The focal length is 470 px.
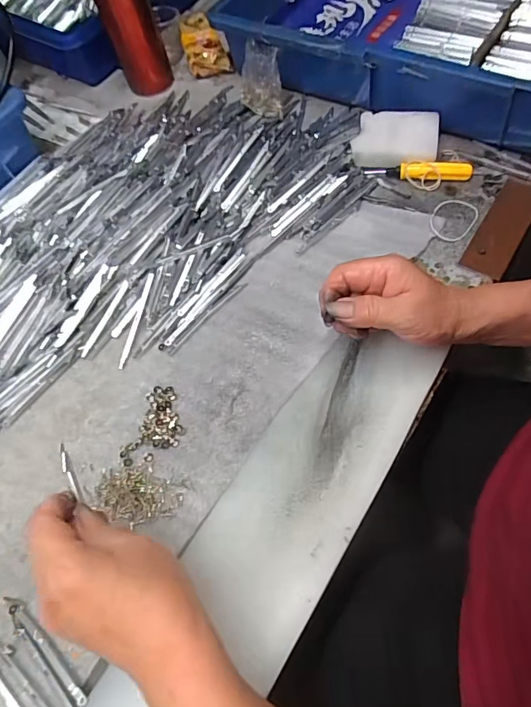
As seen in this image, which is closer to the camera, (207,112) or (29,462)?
(29,462)

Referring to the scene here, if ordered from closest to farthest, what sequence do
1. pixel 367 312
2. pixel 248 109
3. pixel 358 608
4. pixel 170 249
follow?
pixel 367 312
pixel 358 608
pixel 170 249
pixel 248 109

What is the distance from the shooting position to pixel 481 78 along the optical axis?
403mm

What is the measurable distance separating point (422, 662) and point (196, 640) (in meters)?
0.212

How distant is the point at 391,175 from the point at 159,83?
1.099ft

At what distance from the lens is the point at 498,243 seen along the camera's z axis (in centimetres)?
40.2

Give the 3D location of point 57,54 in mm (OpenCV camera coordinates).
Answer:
(-253, -370, 602)

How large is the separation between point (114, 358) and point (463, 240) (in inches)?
12.94

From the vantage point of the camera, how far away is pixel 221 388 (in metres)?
0.392

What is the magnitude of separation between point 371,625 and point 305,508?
0.438 ft

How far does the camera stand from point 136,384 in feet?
1.341

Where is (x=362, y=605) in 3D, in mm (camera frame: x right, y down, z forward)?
(82, 208, 383)

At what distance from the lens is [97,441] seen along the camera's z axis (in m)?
0.389

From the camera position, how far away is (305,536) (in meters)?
0.318

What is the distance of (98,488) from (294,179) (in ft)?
1.090

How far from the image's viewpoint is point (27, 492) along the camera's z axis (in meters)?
0.379

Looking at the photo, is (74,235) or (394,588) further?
(74,235)

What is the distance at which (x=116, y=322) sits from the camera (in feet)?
1.425

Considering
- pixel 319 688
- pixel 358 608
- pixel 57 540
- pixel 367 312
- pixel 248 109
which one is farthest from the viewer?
pixel 248 109

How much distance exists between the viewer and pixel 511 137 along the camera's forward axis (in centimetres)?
44.5

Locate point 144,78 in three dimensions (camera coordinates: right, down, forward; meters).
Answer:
(-0.149, -0.347, 0.606)

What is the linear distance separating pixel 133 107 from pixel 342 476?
1.611ft
